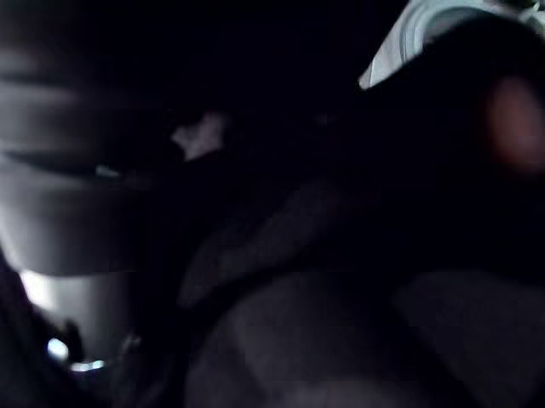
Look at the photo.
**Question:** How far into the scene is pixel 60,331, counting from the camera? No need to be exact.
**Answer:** About 8 cm

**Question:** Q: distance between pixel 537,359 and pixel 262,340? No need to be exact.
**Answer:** About 7 cm

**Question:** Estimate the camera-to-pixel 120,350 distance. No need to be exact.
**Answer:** About 8 cm

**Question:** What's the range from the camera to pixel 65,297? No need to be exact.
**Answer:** About 7 cm

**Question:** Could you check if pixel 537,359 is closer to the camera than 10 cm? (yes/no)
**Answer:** Yes

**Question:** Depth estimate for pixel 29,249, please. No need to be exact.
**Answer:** About 7 cm

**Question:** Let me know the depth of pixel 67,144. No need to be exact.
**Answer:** About 6 cm

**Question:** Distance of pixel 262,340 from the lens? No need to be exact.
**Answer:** About 7 cm

